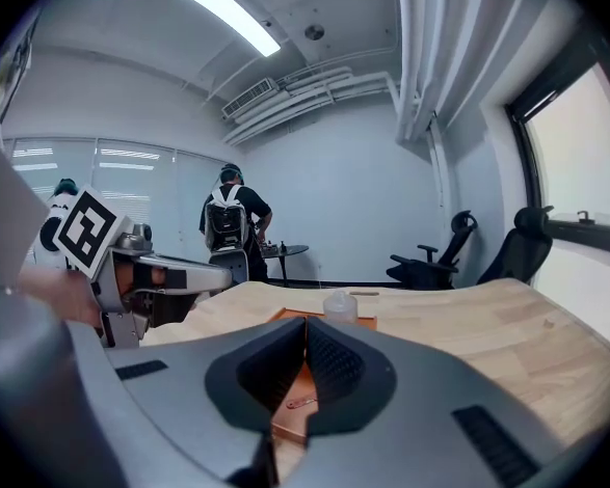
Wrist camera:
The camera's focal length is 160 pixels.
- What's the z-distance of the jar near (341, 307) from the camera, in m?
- 0.273 m
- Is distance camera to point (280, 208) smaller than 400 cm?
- yes
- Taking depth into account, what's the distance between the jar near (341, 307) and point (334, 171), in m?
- 2.142 m
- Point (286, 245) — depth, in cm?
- 255.2 cm
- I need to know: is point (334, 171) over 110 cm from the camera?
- yes
